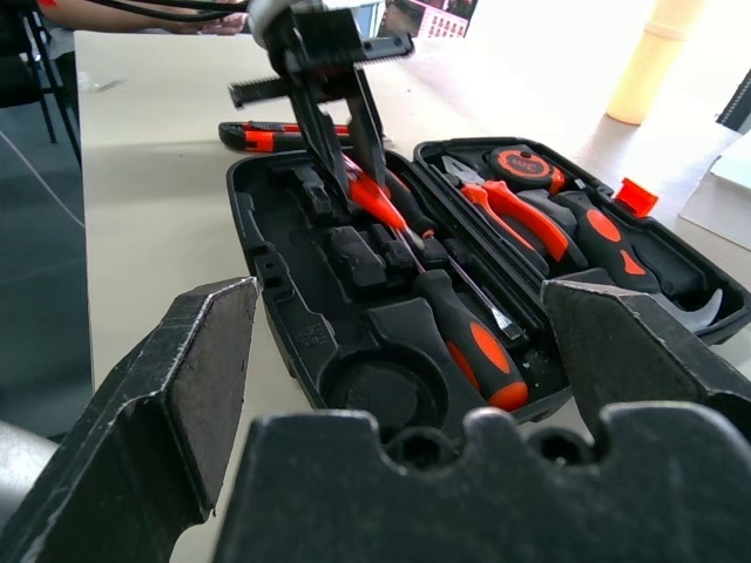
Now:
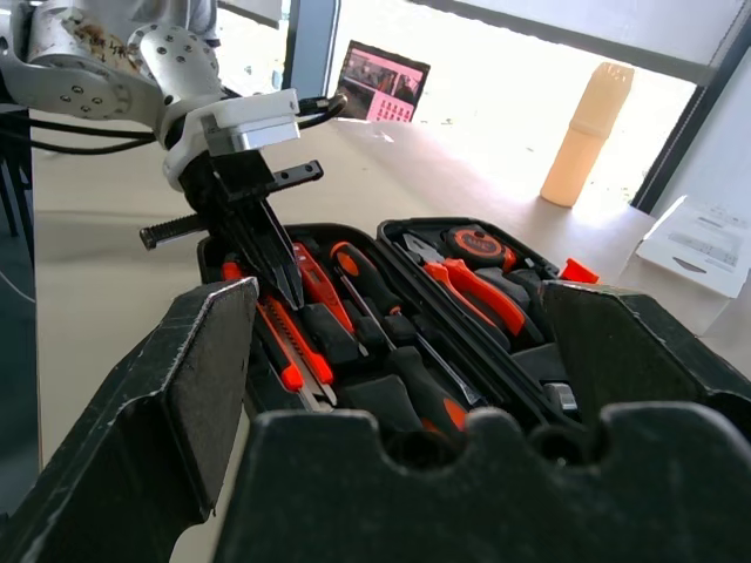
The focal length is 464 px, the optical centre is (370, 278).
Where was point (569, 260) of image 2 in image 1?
[626, 181]
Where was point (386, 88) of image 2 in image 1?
[438, 3]
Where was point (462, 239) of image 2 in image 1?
[506, 160]
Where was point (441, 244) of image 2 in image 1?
[483, 166]
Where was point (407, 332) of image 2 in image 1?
[439, 256]
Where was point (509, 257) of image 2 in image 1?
[558, 178]
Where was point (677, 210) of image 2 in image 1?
out of view
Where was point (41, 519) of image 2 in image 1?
on the gripper
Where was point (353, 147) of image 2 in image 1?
[397, 67]
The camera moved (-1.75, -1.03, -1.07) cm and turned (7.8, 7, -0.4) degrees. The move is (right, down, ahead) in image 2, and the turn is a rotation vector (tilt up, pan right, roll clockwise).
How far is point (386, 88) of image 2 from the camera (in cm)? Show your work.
Same point in image 1: (438, 3)
Lens distortion: small
Without the rotation = (438, 3) rotated by (-7.8, -7, 0.4) degrees = (380, 85)
Parallax in x = 380 - 386 = -6 px, too small to triangulate
Depth by eye ≈ 121.1 cm
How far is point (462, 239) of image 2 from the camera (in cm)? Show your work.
Same point in image 1: (506, 160)
Lens distortion: small
Without the rotation = (506, 160) rotated by (-7.8, -7, 0.4) degrees = (444, 228)
Parallax in x = 444 - 462 = -18 px
Pixels from centre = 444 - 370 = 74 px
Depth = (focal length × move right - pixels from centre × move ahead) / parallax = (464 × (-1.75) - 74 × (-1.07)) / (-18) = (-812 - (-79.18)) / (-18) = -732.82 / (-18) = 40.7 cm
